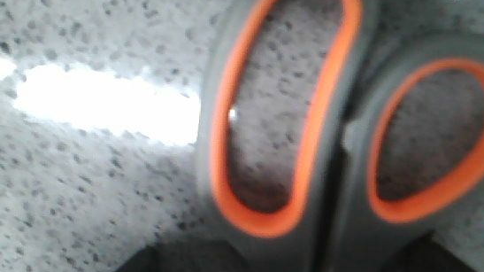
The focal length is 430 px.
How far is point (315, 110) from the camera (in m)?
0.106
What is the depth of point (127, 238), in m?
0.120
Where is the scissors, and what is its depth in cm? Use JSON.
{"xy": [315, 252], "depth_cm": 11.7}
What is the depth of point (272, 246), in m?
0.113
